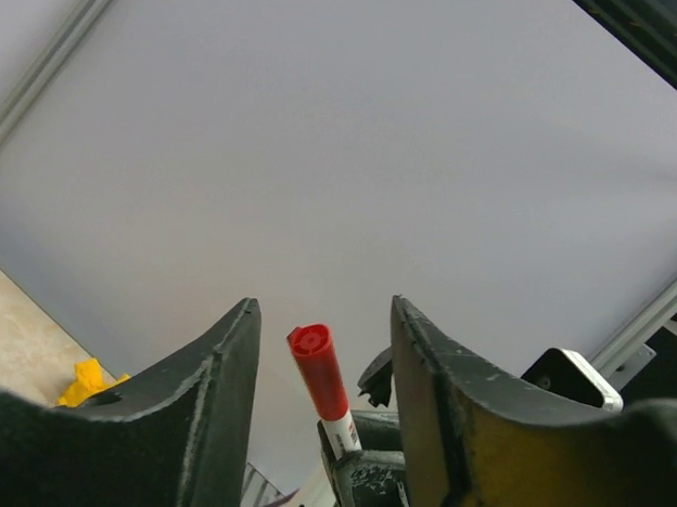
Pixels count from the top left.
**How far to the side of the end effector does the red cap lie?**
left 0.4 cm

